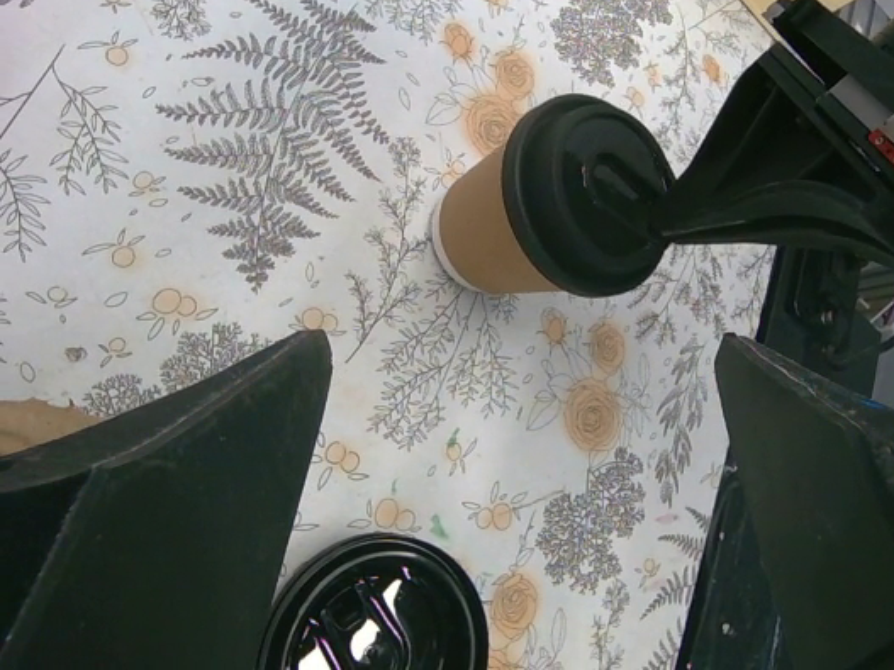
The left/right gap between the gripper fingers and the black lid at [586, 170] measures 24 millimetres right.
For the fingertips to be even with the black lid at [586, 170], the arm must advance 124 millimetres.
